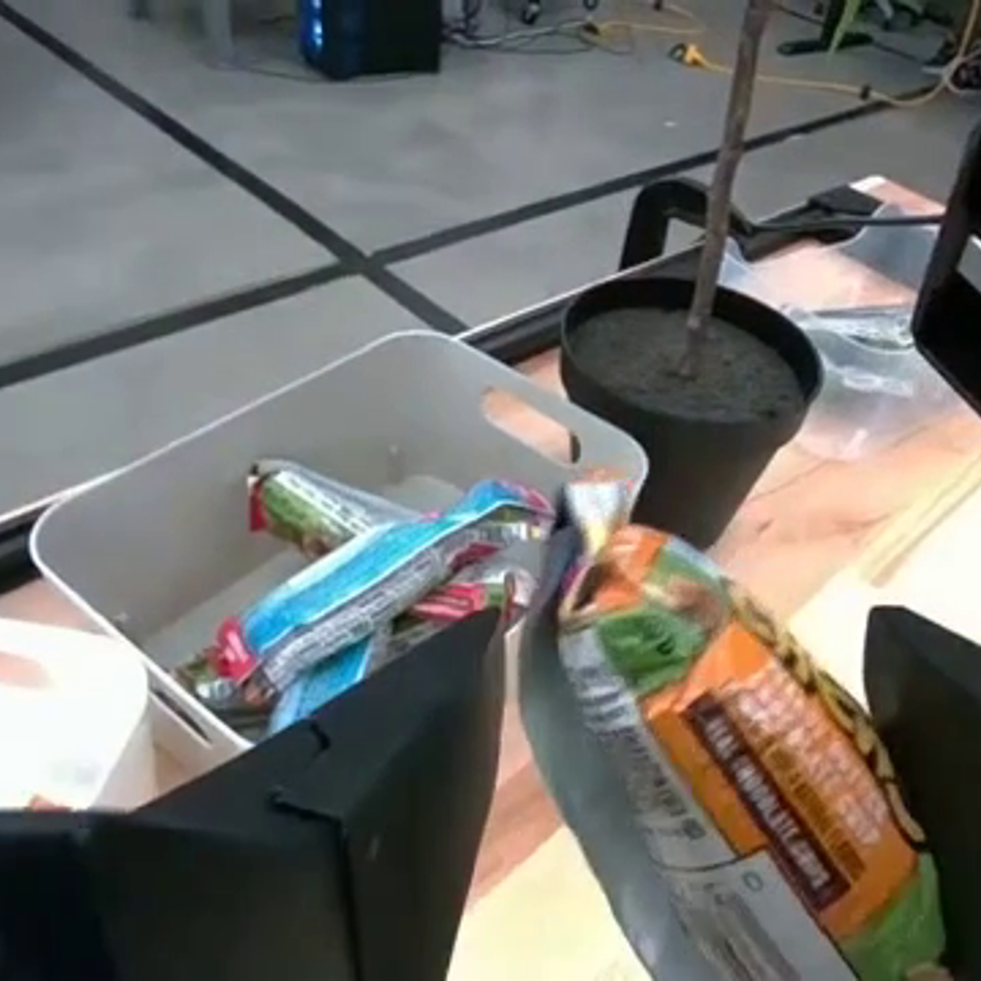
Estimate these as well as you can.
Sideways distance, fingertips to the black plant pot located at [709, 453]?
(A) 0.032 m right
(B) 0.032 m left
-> (A) 0.032 m right
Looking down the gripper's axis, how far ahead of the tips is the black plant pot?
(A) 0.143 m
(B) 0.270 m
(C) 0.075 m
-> (B) 0.270 m
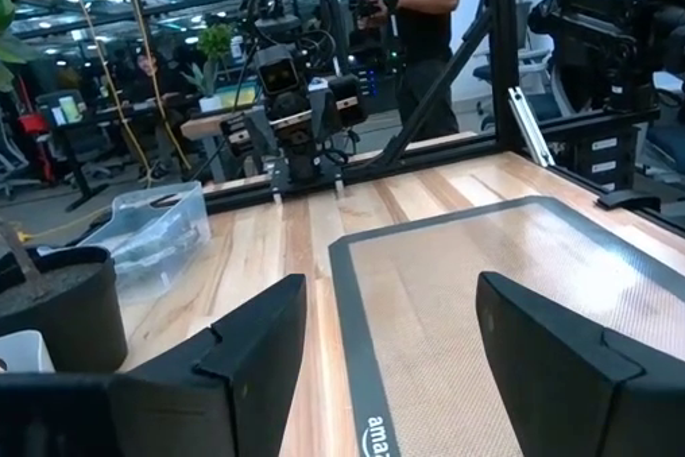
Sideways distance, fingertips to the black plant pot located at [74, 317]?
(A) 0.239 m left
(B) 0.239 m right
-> (A) 0.239 m left
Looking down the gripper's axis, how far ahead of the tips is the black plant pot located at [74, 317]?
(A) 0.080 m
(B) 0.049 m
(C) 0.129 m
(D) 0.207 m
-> (D) 0.207 m
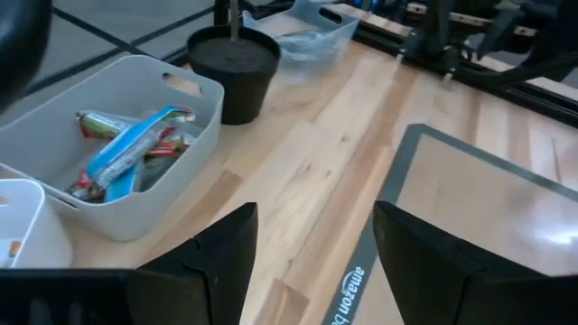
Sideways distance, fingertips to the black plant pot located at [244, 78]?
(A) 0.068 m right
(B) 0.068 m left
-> (B) 0.068 m left
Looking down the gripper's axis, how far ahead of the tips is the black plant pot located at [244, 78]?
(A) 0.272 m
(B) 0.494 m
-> (A) 0.272 m
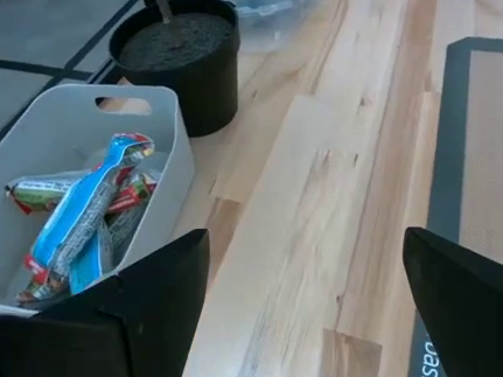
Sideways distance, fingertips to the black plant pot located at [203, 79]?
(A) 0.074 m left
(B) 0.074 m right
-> (A) 0.074 m left
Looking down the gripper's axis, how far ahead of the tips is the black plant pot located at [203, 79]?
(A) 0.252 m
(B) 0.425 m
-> (A) 0.252 m
